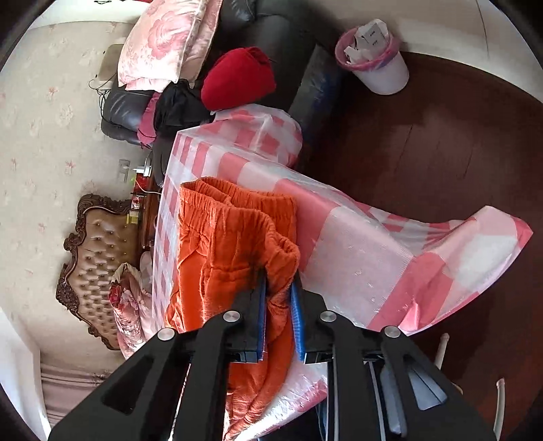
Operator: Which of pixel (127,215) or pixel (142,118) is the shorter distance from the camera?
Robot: pixel (142,118)
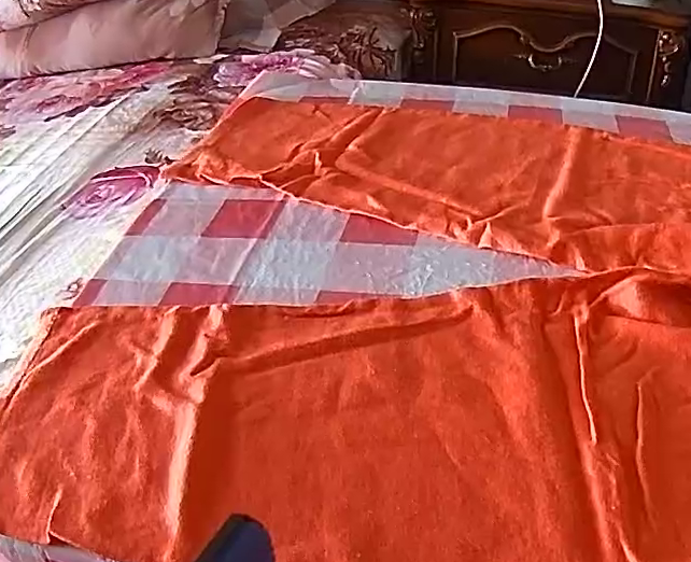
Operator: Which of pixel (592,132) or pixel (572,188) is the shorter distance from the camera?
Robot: pixel (572,188)
